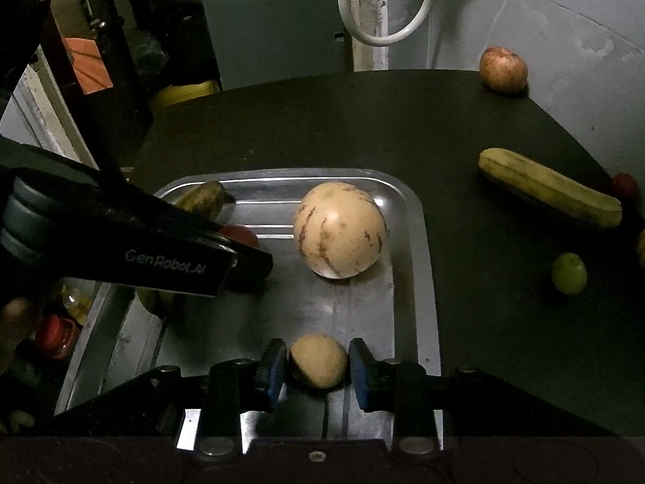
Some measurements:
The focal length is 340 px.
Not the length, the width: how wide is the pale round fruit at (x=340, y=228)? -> 4.7cm
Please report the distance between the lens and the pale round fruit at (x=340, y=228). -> 16.8cm
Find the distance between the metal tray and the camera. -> 18.6cm
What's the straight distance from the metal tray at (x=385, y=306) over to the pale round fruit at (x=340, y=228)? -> 5.2cm
